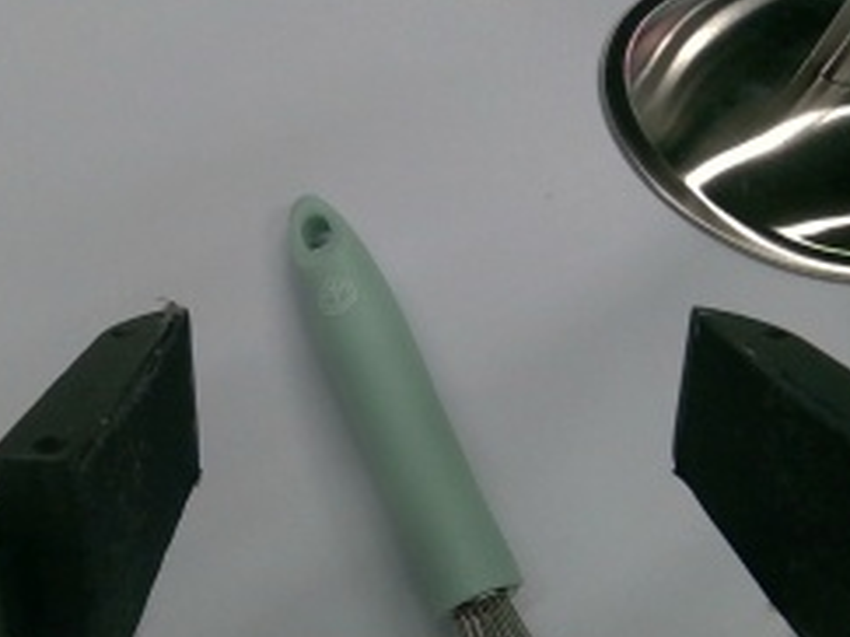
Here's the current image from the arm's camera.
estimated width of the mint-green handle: 1 inch
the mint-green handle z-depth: 8 inches
